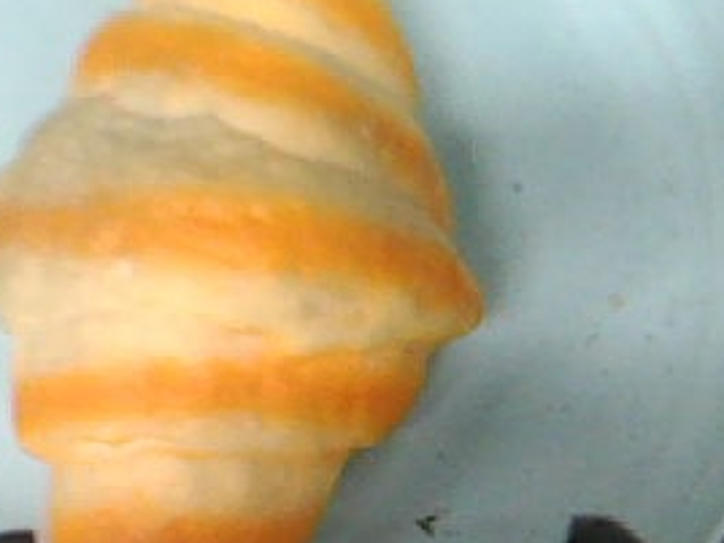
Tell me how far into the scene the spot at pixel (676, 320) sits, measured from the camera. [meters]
~0.253 meters
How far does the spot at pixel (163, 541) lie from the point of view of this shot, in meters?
~0.209 meters
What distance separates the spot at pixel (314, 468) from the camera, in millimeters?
~221 millimeters
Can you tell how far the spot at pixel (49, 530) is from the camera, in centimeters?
~22.1 centimeters
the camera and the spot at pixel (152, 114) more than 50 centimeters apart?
No
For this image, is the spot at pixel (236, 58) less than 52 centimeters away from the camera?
Yes
